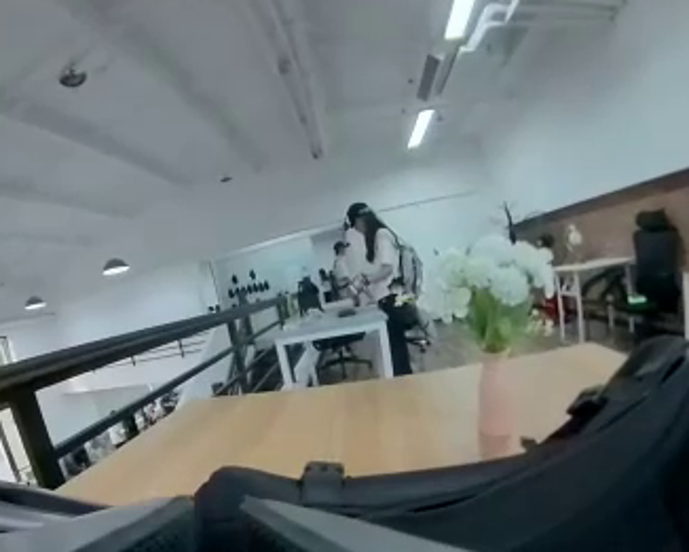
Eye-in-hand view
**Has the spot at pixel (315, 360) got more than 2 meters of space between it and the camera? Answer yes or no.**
Yes

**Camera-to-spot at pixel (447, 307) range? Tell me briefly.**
0.42 meters from the camera.

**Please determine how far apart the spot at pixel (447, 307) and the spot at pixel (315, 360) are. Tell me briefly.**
Approximately 3.41 meters.

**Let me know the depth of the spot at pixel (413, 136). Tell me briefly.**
Somewhere near 4.88 meters.

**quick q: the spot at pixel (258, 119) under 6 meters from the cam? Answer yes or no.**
Yes

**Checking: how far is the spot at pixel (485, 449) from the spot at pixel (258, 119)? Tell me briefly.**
Straight line: 4.70 meters.

